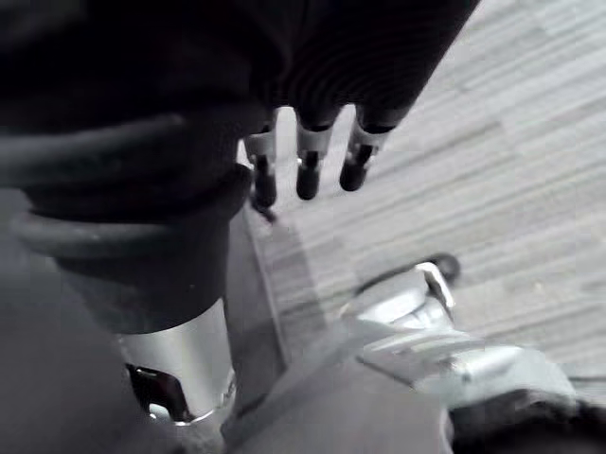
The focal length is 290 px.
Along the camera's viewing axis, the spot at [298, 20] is six centimetres out.
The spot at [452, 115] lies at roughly sixty-two centimetres from the camera.
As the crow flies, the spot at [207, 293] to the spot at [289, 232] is sixty-four centimetres.
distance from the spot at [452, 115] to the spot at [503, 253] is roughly thirty-one centimetres
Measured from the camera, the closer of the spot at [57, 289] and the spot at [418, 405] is the spot at [57, 289].
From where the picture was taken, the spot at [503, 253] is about fifty-six centimetres away.
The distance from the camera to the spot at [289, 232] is seventy-one centimetres.
